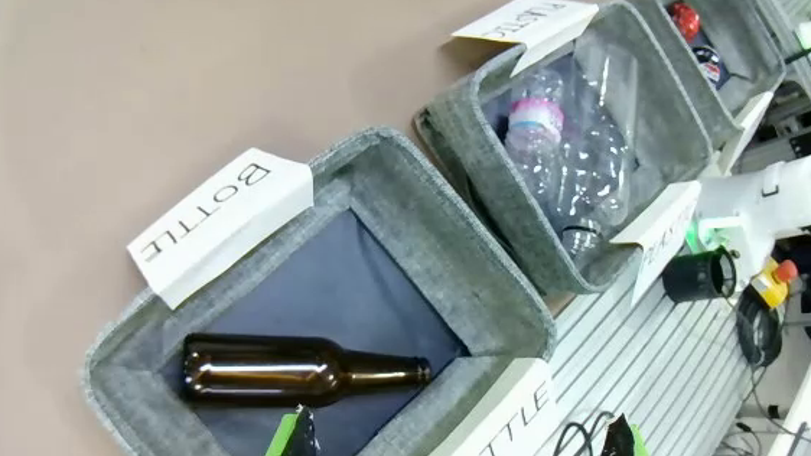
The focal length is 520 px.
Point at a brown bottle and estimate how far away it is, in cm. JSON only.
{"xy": [238, 370], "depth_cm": 35.6}
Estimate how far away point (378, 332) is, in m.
0.445
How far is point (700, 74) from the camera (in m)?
0.525
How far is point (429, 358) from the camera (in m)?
0.462
